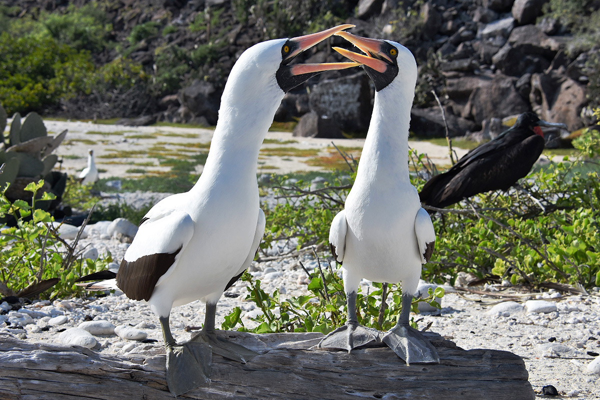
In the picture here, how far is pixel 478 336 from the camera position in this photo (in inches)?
127

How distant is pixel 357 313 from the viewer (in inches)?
110

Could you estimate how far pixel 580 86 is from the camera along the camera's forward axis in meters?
18.6

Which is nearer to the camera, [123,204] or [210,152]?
[210,152]

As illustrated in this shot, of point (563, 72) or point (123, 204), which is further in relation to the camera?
point (563, 72)

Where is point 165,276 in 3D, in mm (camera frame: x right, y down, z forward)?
(-510, 290, 1990)

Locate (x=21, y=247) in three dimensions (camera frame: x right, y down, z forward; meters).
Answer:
(-1.85, 0.32, 3.48)

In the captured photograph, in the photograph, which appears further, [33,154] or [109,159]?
[109,159]

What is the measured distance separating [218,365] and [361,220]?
0.84 meters

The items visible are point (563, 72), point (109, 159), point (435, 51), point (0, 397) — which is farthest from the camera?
point (435, 51)

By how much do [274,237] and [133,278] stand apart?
3293 millimetres

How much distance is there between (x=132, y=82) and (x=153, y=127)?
6392mm

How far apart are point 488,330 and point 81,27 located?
1604 inches

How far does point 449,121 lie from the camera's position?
21.4m

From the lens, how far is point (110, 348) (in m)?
2.93

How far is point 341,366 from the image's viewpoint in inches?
85.6

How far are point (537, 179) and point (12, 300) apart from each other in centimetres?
456

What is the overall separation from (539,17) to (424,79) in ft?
19.2

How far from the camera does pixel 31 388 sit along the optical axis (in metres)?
1.90

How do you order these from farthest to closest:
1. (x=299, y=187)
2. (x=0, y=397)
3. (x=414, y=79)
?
1. (x=299, y=187)
2. (x=414, y=79)
3. (x=0, y=397)

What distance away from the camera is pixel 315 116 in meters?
20.7

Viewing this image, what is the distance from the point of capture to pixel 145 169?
12.9 meters

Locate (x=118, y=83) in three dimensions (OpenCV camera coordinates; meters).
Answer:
(-10.13, -6.50, 29.30)
